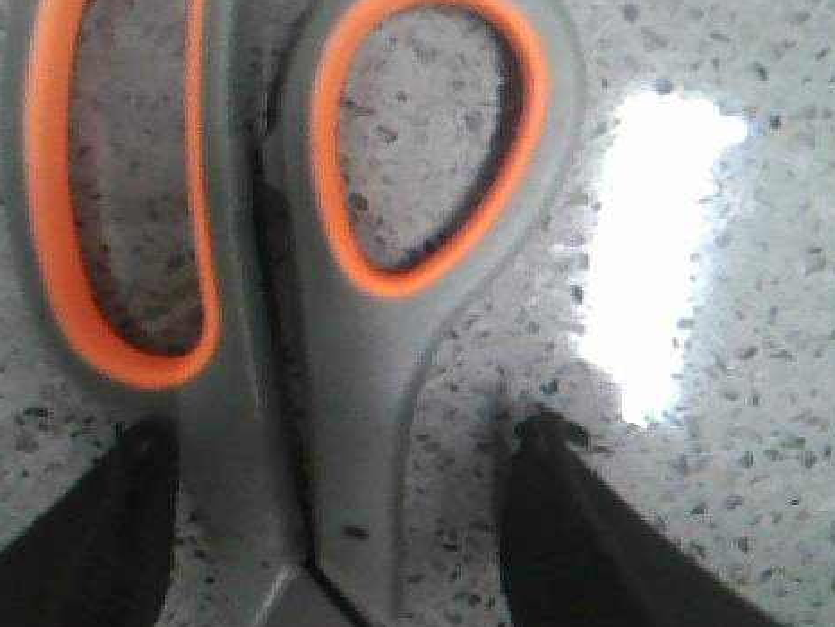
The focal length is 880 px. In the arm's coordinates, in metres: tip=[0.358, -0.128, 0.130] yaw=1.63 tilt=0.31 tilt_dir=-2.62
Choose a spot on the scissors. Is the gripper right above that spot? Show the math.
Scissors: pixel (310, 575)
Spot straight below the gripper: (344, 478)
Offset right in the image ≈ -0.005 m
Offset up in the image ≈ -0.015 m
Image right, in the arm's axes = (cos(yaw), sin(yaw)) = (cos(1.63), sin(1.63)) = (-0.059, 0.998)
Image up, in the arm's axes = (-sin(yaw), cos(yaw)) = (-0.998, -0.059)
Move = offset right × image right + offset up × image up = -0.005 × (-0.059, 0.998) + (-0.015) × (-0.998, -0.059) = (0.015, -0.004) m
Target = tip + move = (0.358, -0.128) + (0.015, -0.004) = (0.373, -0.132) m
Distance to move = √(0.015² + (-0.004)²) = 0.016 m
Lined up (within 0.02 m)? 0.016 < 0.02, so yes
